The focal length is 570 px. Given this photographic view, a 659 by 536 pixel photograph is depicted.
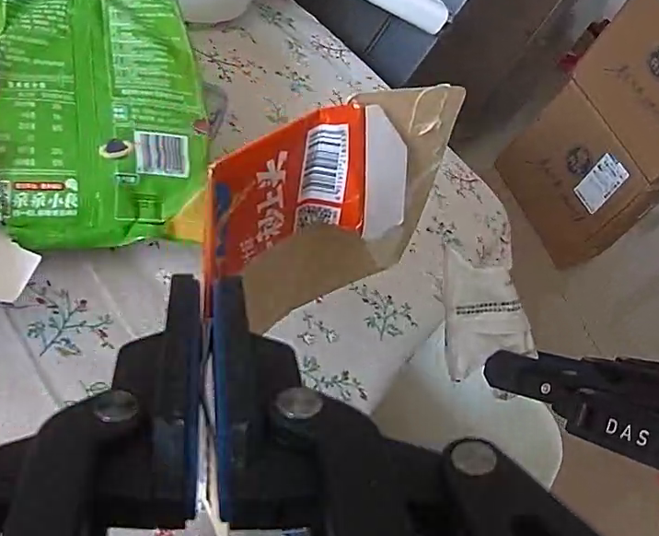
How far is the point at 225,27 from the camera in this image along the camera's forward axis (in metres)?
0.505

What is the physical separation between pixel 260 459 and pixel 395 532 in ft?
0.083

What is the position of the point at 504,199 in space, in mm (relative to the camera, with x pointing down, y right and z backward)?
(-147, 426, -1316)

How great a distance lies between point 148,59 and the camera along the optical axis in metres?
0.302

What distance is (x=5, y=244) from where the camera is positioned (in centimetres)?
24.3

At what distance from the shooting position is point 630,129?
110.8cm

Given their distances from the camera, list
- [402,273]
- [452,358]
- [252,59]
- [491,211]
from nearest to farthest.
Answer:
1. [452,358]
2. [402,273]
3. [252,59]
4. [491,211]

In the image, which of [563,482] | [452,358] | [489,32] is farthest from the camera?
[563,482]

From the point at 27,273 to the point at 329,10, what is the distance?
0.635 meters

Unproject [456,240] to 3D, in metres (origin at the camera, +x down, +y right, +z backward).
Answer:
(-0.021, 0.116, -0.505)

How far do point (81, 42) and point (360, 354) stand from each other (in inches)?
10.21

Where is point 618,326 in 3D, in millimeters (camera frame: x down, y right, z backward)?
(180, 744, -1318)

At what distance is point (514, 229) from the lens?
1.261 m

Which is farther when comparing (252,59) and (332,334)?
(252,59)

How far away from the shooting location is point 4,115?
243mm

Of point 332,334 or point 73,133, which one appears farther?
point 332,334

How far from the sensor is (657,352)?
138.0 centimetres

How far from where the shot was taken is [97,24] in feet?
0.949

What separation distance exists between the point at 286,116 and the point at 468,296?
0.266 metres

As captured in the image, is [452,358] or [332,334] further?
[332,334]

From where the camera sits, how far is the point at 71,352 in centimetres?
26.4

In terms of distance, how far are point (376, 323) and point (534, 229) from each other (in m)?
1.040

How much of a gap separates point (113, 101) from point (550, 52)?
1.184m
